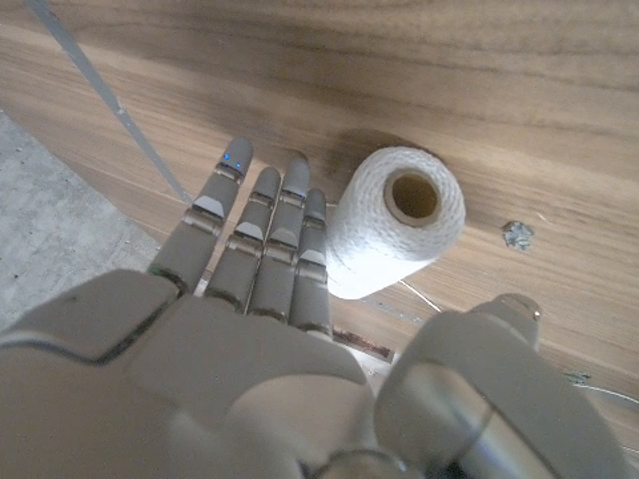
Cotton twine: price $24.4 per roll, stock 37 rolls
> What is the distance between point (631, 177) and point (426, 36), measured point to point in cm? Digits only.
8.6
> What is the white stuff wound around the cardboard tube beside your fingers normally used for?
Tying or binding things
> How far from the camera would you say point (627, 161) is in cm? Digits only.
11.2
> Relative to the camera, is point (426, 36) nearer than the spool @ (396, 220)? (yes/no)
yes
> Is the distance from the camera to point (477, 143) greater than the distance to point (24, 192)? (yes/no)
no
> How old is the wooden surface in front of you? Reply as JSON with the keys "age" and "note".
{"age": null, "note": "The age of the wooden surface can't be told from the photo."}
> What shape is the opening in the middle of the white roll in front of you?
The opening is round.
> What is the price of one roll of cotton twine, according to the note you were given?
One roll of cotton twine costs $24.4.
